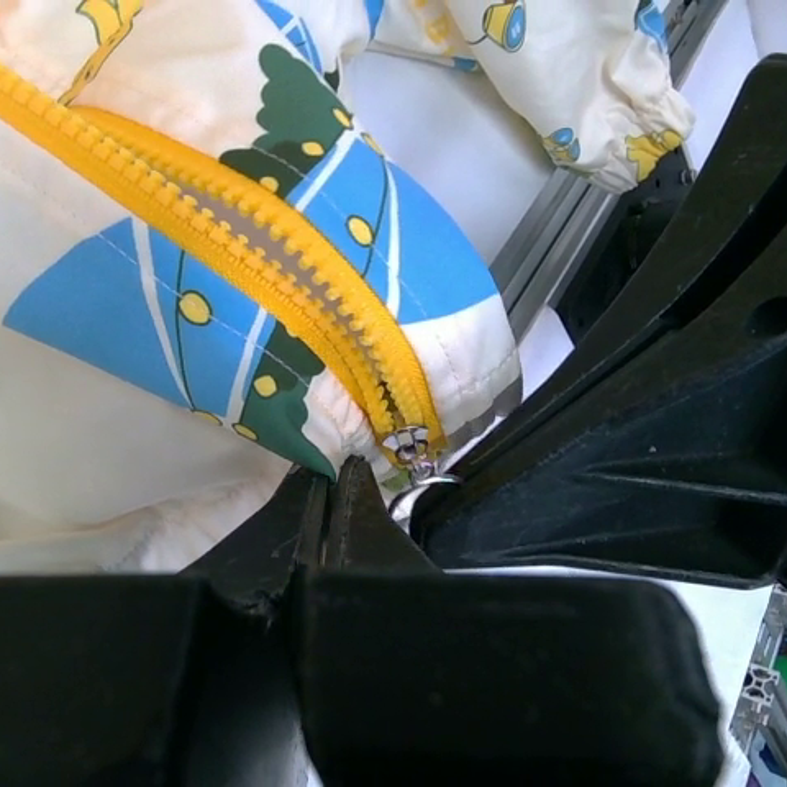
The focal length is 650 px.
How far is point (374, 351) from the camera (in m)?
0.121
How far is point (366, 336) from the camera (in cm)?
11.9
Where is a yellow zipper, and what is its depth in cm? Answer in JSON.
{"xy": [222, 217], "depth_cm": 11.2}
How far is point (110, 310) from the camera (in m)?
0.120
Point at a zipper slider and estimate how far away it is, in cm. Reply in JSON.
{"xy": [407, 443], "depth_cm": 13.5}
